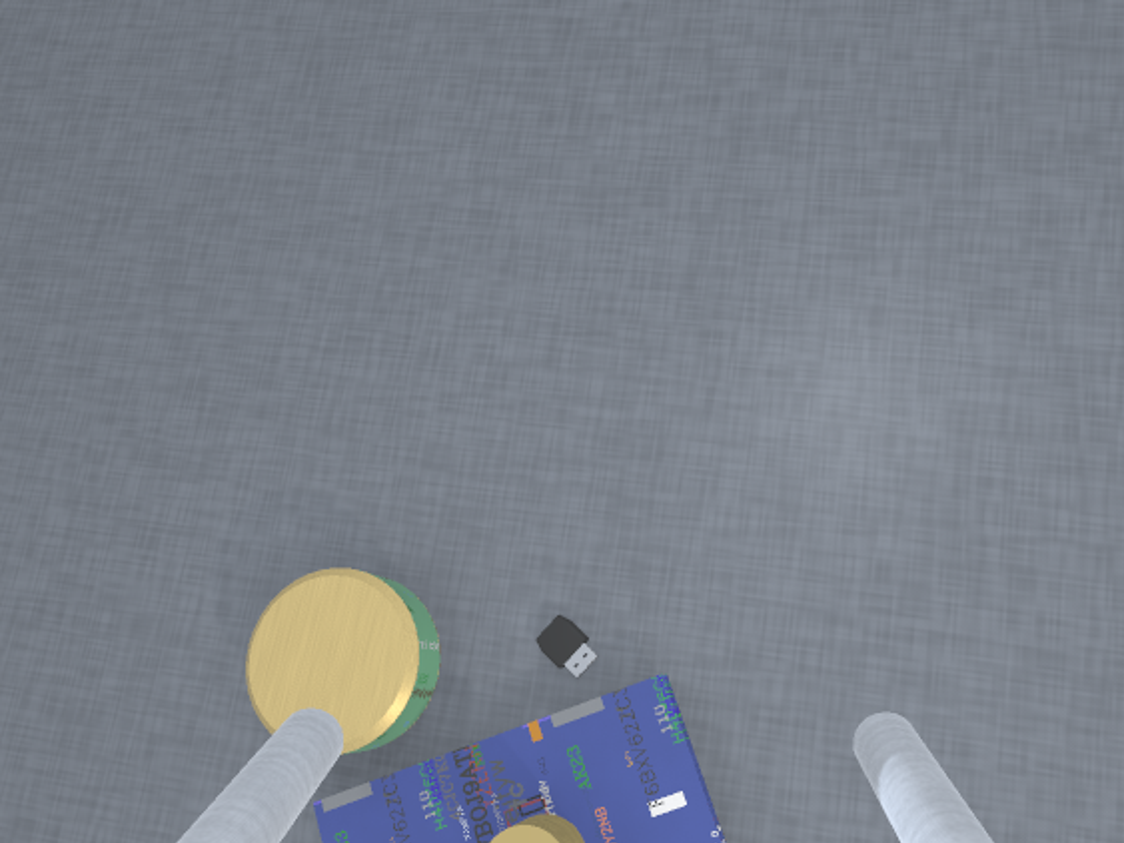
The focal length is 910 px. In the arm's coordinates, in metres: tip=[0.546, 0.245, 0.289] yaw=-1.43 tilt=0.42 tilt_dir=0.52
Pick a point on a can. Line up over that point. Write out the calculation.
Can: pixel (344, 656)
Going straight down, the gripper lands at: (721, 705)
Error right in the picture ≈ -0.169 m
Error up in the picture ≈ 0.022 m
Picture right, in the arm's axes = (cos(yaw), sin(yaw)) = (cos(-1.43), sin(-1.43)) = (0.140, -0.990)
Picture up, in the arm's axes = (-sin(yaw), cos(yaw)) = (0.990, 0.140)
Move = error right × picture right + error up × picture up = -0.169 × (0.140, -0.990) + 0.022 × (0.990, 0.140) = (-0.002, 0.170) m
Goal = tip + move = (0.546, 0.245) + (-0.002, 0.170) = (0.544, 0.415) m
Distance to move = √((-0.002)² + 0.170²) = 0.170 m
Lined up before the move (within 0.02 m)? 0.170 ≥ 0.02, so no
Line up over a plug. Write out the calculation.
Plug: pixel (565, 646)
Going straight down, the gripper lands at: (721, 705)
Error right in the picture ≈ -0.072 m
Error up in the picture ≈ 0.027 m
Picture right, in the arm's axes = (cos(yaw), sin(yaw)) = (cos(-1.43), sin(-1.43)) = (0.140, -0.990)
Picture up, in the arm's axes = (-sin(yaw), cos(yaw)) = (0.990, 0.140)
Move = error right × picture right + error up × picture up = -0.072 × (0.140, -0.990) + 0.027 × (0.990, 0.140) = (0.017, 0.075) m
Goal = tip + move = (0.546, 0.245) + (0.017, 0.075) = (0.563, 0.320) m
Distance to move = √(0.017² + 0.075²) = 0.077 m
Lined up before the move (within 0.02 m)? 0.077 ≥ 0.02, so no
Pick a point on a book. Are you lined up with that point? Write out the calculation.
Book: pixel (524, 772)
Going straight down, the gripper lands at: (721, 705)
Error right in the picture ≈ -0.089 m
Error up in the picture ≈ -0.029 m
Picture right, in the arm's axes = (cos(yaw), sin(yaw)) = (cos(-1.43), sin(-1.43)) = (0.140, -0.990)
Picture up, in the arm's axes = (-sin(yaw), cos(yaw)) = (0.990, 0.140)
Move = error right × picture right + error up × picture up = -0.089 × (0.140, -0.990) + (-0.029) × (0.990, 0.140) = (-0.041, 0.084) m
Goal = tip + move = (0.546, 0.245) + (-0.041, 0.084) = (0.505, 0.329) m
Distance to move = √((-0.041)² + 0.084²) = 0.093 m
Lined up (within 0.02 m)? 0.093 ≥ 0.02, so no
